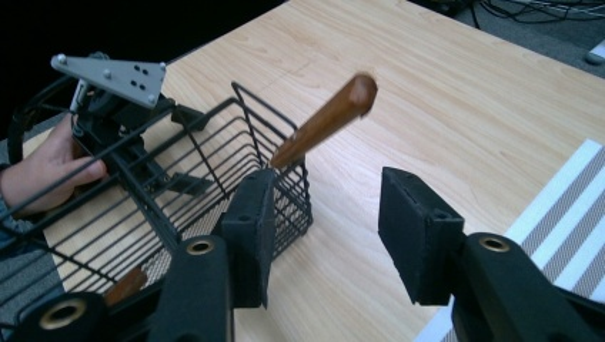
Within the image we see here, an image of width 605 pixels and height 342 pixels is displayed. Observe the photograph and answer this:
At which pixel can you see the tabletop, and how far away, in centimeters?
(455, 100), 37.4 centimeters

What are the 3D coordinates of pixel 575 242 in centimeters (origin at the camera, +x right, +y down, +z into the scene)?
(23.9, 6.2, 26.7)

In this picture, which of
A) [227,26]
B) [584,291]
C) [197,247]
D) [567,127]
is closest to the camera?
[197,247]

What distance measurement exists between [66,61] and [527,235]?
1.289ft

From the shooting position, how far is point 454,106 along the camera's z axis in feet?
1.209

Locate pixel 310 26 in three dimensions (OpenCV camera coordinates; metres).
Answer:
(0.014, -0.231, 0.490)

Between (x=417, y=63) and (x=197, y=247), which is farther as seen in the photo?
(x=417, y=63)

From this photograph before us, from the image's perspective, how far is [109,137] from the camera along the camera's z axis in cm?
27.0

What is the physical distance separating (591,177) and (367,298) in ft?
0.829

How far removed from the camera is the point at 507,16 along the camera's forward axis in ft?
4.904

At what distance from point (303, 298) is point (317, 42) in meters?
0.365

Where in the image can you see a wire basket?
[214, 171]

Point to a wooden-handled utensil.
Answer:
(324, 121)

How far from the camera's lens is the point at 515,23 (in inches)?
57.55

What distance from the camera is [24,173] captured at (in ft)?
0.926

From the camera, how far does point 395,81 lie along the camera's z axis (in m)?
0.401

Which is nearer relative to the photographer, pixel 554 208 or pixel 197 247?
pixel 197 247

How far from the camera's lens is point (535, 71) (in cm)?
38.8

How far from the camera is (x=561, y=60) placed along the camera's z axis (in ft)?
4.252

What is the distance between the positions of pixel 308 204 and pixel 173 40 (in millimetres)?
1297
